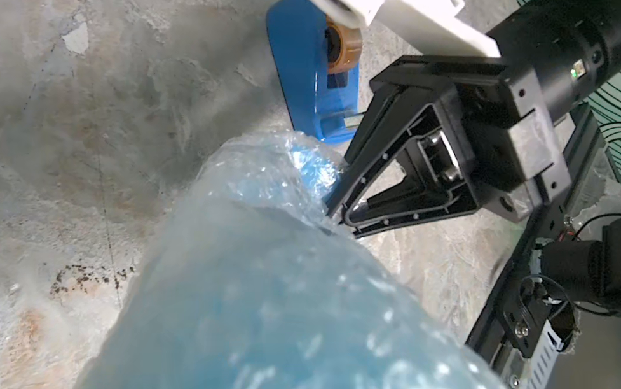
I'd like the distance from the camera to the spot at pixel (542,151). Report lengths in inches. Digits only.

7.9

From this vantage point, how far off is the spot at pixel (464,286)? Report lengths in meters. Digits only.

0.448

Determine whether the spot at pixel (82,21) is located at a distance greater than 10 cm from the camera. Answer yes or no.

Yes

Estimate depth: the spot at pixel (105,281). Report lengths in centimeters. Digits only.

25.1

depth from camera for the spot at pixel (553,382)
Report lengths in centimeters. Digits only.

51.2

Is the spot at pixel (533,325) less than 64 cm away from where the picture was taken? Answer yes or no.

Yes

